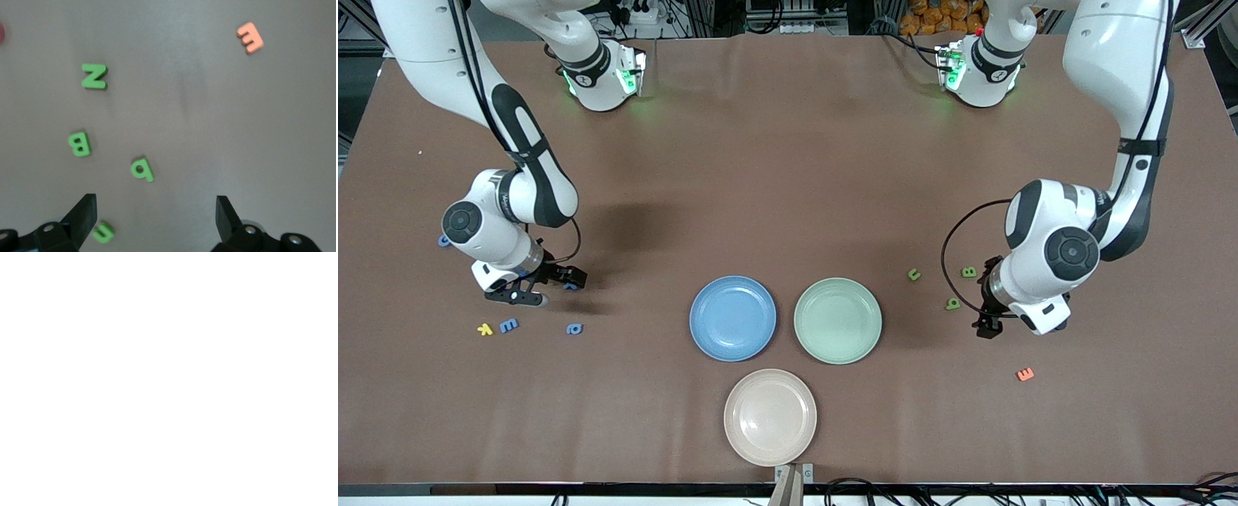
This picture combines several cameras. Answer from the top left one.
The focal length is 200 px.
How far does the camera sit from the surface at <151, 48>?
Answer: about 26.0 cm
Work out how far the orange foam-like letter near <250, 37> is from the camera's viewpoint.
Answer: about 24.5 cm
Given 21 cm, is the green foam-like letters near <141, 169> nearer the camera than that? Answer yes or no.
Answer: no
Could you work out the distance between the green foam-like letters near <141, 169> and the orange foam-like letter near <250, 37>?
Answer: about 21.7 cm
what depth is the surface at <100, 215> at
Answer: about 29.1 cm
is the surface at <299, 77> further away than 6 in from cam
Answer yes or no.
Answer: yes
